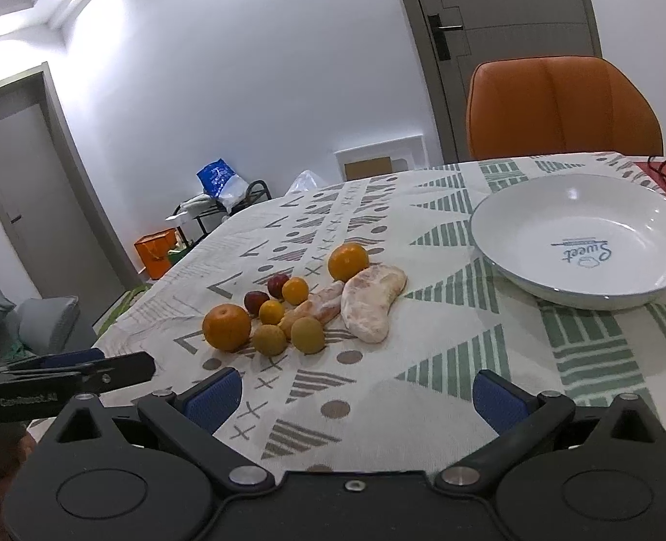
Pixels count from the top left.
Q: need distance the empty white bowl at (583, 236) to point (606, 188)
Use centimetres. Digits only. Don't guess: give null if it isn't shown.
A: 6.8
